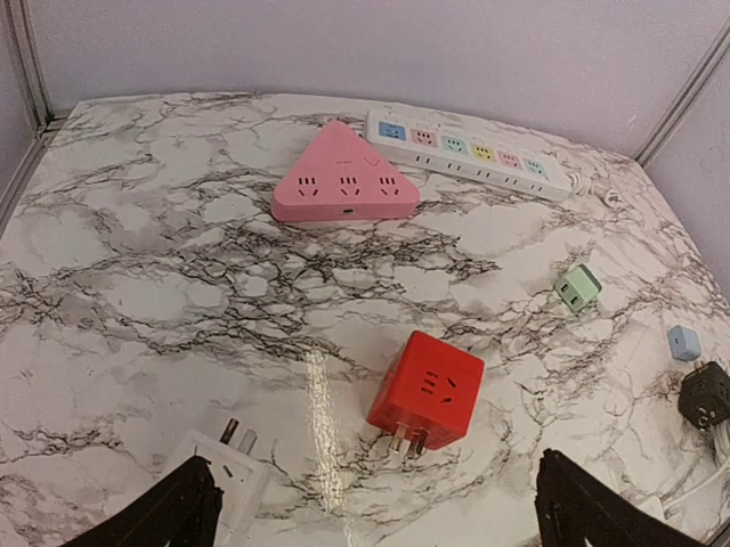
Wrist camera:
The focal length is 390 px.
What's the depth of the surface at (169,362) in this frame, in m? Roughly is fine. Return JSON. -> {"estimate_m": 0.27}
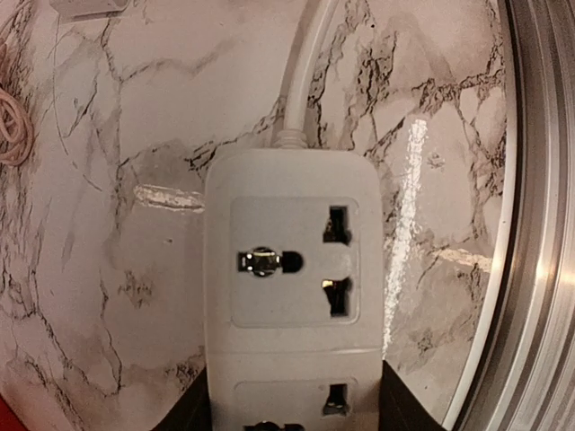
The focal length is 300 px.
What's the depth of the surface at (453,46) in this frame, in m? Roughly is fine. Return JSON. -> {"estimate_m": 0.11}
